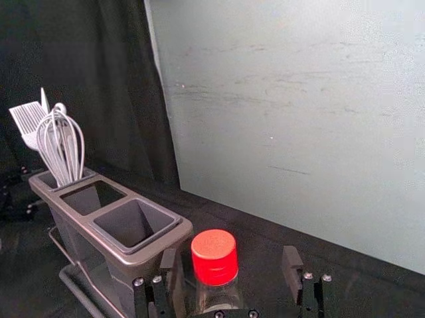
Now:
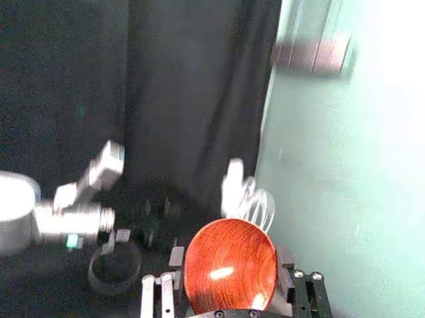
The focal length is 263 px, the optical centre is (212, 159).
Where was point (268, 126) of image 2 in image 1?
[164, 62]
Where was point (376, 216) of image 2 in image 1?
[281, 117]
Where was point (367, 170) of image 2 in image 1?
[260, 72]
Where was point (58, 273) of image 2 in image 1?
out of view
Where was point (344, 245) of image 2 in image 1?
[265, 156]
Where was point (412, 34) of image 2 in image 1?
out of view
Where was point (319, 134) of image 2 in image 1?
[209, 52]
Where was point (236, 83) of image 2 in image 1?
[108, 23]
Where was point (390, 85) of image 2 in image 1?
out of view
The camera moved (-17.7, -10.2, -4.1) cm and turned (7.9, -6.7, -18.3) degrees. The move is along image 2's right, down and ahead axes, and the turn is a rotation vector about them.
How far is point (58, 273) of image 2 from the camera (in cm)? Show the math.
Match in image 1: out of view, so can't triangulate
Depth ≈ 45.2 cm
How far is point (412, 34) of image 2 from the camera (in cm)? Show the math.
Match in image 1: out of view, so can't triangulate
Depth ≈ 63.4 cm
